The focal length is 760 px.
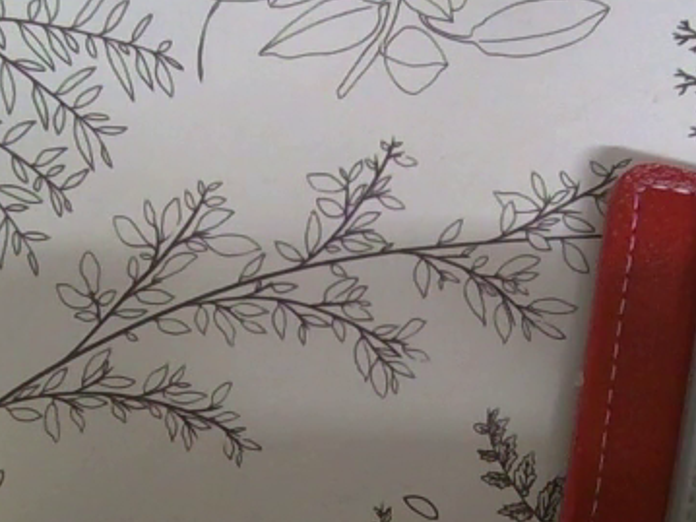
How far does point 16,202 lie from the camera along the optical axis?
0.106 m

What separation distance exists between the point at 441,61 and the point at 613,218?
0.108 feet

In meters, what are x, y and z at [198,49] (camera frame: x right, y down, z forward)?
(-0.021, -0.030, 0.109)

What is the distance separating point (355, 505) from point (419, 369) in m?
0.020

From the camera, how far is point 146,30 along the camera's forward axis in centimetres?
11.0

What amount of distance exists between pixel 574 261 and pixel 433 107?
0.030m

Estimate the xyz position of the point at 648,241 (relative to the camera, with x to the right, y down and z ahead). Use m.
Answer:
(0.040, -0.003, 0.101)

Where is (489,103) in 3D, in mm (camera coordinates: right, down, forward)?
(20, -22, 109)

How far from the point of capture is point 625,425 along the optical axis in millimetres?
98

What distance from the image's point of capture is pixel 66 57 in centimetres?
10.9

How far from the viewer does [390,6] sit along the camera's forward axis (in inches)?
4.35

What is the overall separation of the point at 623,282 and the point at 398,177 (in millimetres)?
34

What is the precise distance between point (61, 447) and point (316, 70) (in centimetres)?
6.3

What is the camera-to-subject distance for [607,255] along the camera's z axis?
4.06 inches

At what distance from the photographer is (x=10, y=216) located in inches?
4.18

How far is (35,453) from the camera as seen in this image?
4.01 inches

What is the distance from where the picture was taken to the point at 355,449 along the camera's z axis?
0.102 meters

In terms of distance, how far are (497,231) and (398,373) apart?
0.024m
